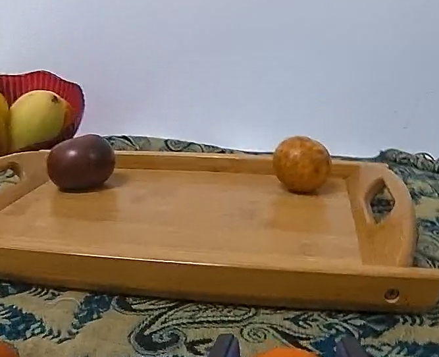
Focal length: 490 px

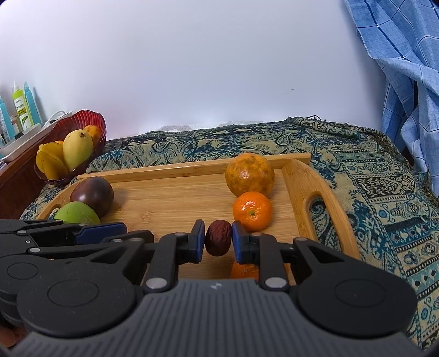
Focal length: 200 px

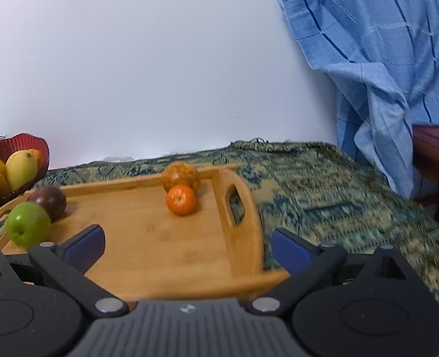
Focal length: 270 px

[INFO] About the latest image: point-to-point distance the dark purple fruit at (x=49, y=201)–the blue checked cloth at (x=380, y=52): 67.2cm
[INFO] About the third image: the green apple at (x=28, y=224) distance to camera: 25.0cm
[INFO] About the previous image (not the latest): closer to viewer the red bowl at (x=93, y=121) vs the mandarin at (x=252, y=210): the mandarin
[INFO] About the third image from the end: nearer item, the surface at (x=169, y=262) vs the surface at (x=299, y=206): the surface at (x=169, y=262)
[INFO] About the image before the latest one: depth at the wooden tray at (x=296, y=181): 21.9cm
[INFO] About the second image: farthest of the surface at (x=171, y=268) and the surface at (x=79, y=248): the surface at (x=79, y=248)
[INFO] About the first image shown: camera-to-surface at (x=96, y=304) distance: 27.0cm
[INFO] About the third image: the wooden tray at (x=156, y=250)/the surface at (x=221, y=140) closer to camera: the wooden tray at (x=156, y=250)
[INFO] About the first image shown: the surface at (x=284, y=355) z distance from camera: 13.6cm
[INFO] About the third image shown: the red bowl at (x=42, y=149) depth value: 52.1cm
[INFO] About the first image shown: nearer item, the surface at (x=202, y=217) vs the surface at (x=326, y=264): the surface at (x=326, y=264)
